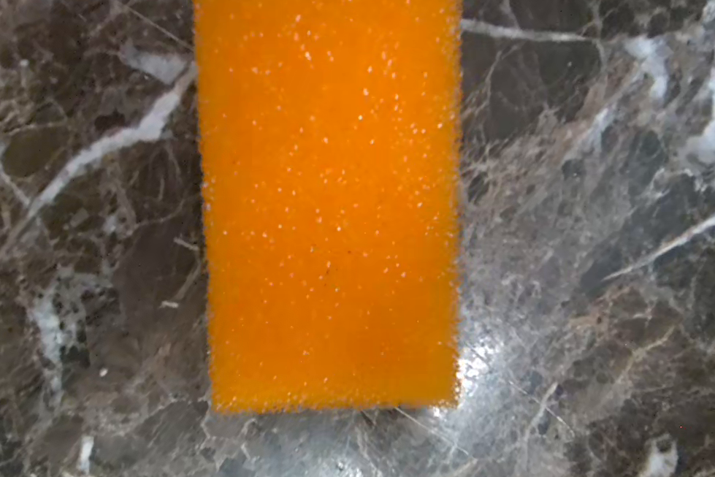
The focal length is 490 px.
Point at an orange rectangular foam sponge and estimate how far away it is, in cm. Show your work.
Location: (326, 28)
Edges: (203, 179), (457, 175)
Size in pixels = sqrt((457 - 203)**2 + (179 - 175)**2) = 254 px
True size ~ 6.8 cm
Distance from the camera = focal length * true size / size in pixels = 490 * 6.8 / 254 = 13.1 cm
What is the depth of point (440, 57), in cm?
12.7
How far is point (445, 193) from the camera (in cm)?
13.1
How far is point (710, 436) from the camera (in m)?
0.163
